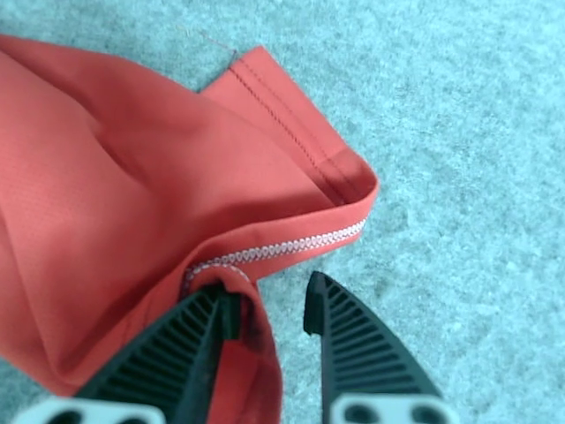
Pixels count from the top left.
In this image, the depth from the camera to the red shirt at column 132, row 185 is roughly 0.148 meters.
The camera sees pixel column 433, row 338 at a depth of 0.180 meters.
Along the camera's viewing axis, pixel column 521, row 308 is 0.190 meters out.
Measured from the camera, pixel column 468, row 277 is 0.191 meters away.
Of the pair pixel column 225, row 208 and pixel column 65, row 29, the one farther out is pixel column 65, row 29.
